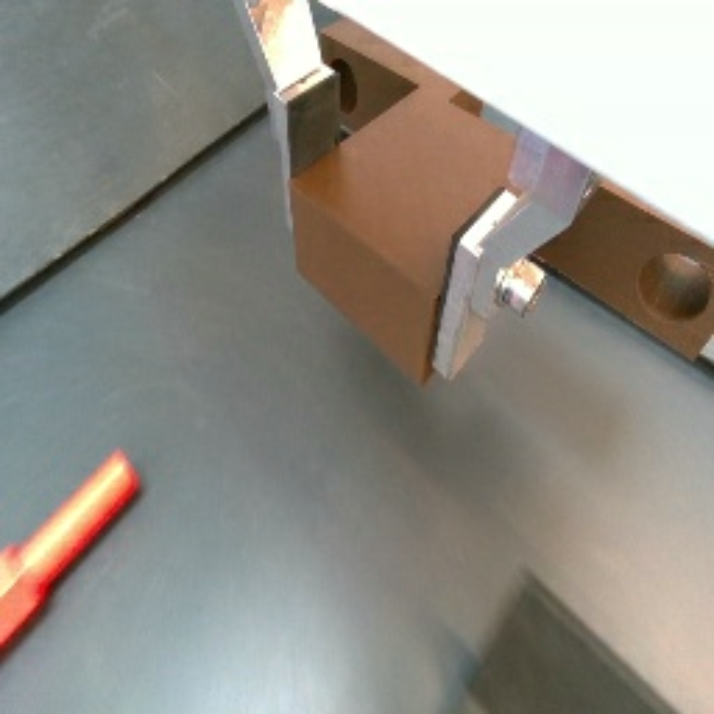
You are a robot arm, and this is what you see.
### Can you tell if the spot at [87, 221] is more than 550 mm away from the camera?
no

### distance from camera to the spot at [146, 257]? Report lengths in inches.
10.5 in

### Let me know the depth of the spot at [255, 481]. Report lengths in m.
0.198 m

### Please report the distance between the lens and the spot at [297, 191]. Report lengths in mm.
151 mm

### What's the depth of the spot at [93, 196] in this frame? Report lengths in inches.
10.5 in

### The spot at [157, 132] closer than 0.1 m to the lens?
no

